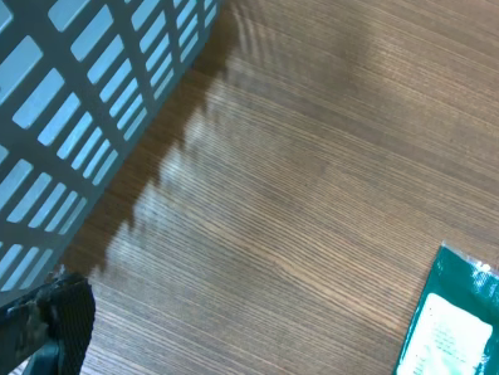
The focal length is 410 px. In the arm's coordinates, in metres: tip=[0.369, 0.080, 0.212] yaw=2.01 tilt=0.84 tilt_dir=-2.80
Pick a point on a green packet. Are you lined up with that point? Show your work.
Green packet: pixel (460, 336)
Going straight down, the gripper lands at: (271, 304)
Gap right in the image ≈ 0.140 m
Gap up in the image ≈ -0.022 m
Image right, in the arm's axes = (cos(yaw), sin(yaw)) = (cos(2.01), sin(2.01)) = (-0.425, 0.905)
Image up, in the arm's axes = (-sin(yaw), cos(yaw)) = (-0.905, -0.425)
Move = gap right × image right + gap up × image up = 0.140 × (-0.425, 0.905) + (-0.022) × (-0.905, -0.425) = (-0.040, 0.136) m
Target = tip + move = (0.369, 0.080) + (-0.040, 0.136) = (0.329, 0.216) m
Length of the move = √((-0.040)² + 0.136²) = 0.142 m
Lined up (within 0.02 m)? 0.142 ≥ 0.02, so no
